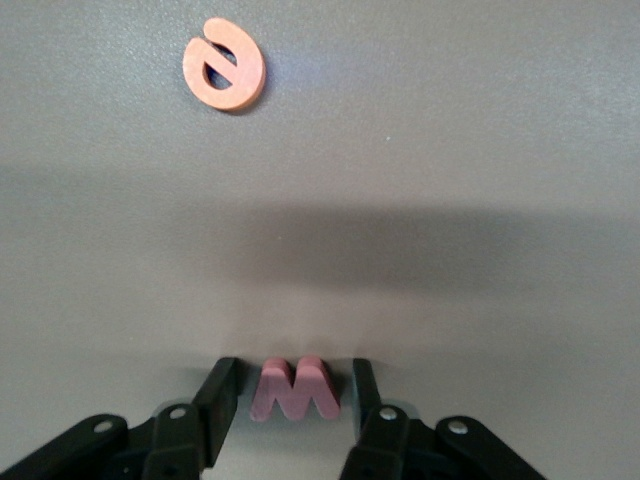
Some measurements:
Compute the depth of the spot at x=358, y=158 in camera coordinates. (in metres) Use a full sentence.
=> In this image, the depth of the spot at x=358, y=158 is roughly 0.137 m.
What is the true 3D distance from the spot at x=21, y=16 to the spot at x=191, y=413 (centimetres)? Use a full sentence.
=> The spot at x=21, y=16 and the spot at x=191, y=413 are 14.0 cm apart.
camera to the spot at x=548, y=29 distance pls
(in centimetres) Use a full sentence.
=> From the viewpoint of this photo, the spot at x=548, y=29 is 12.8 cm away.
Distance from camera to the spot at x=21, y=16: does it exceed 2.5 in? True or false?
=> true
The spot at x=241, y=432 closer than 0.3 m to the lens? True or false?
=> true
